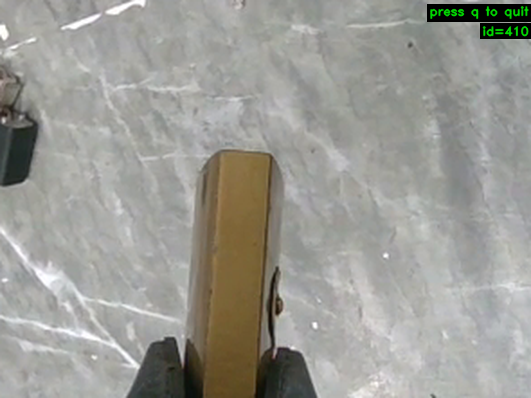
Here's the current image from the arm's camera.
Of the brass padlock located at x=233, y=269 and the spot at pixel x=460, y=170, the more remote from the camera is the spot at pixel x=460, y=170.
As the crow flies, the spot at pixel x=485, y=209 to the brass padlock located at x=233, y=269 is 178 mm.
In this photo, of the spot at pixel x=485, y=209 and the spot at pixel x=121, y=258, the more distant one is the spot at pixel x=121, y=258.
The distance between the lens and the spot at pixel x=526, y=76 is 271 mm.
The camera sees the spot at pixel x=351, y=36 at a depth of 300 mm.
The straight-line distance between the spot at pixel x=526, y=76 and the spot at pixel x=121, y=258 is 198 mm.
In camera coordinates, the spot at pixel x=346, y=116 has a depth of 305 mm.
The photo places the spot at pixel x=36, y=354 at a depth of 405 mm.
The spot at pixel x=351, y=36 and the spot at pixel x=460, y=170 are 65 mm apart.
